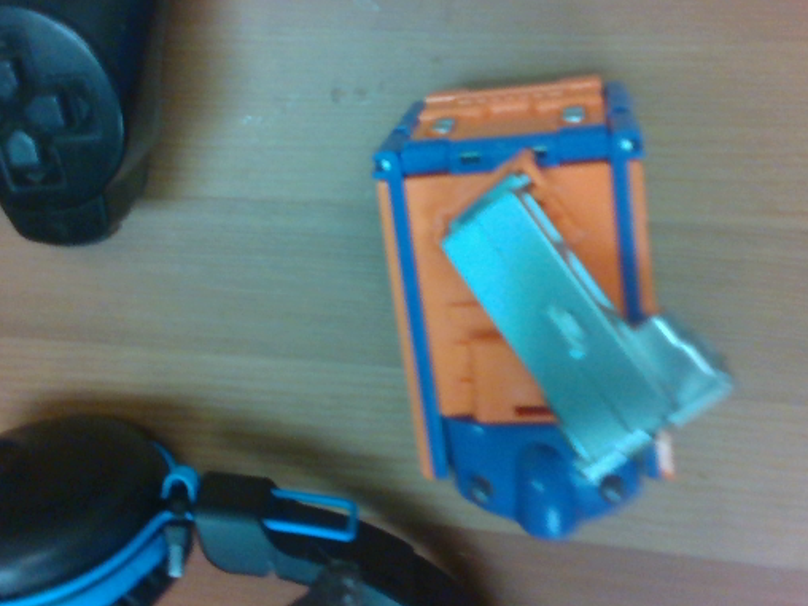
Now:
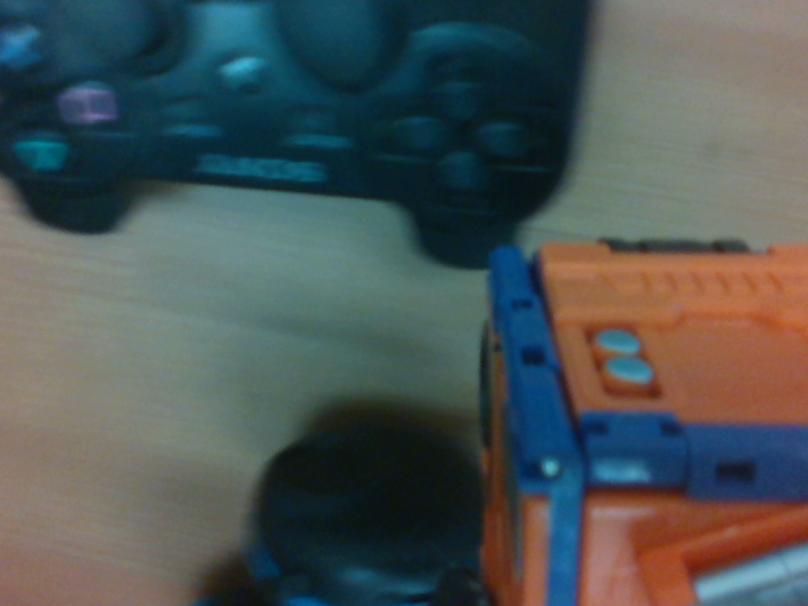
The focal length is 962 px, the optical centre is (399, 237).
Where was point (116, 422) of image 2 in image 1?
out of view
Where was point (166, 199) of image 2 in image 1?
out of view
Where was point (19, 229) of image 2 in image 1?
out of view
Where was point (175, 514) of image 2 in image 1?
out of view
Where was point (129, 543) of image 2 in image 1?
out of view
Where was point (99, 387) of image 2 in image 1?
out of view
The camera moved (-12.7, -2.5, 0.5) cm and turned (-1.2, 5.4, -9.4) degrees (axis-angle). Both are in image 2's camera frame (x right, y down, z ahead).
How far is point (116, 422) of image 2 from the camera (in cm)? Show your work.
Same point in image 1: out of view, so can't triangulate
Depth ≈ 25.9 cm
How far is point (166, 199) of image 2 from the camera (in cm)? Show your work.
Same point in image 1: out of view, so can't triangulate
Depth ≈ 24.2 cm
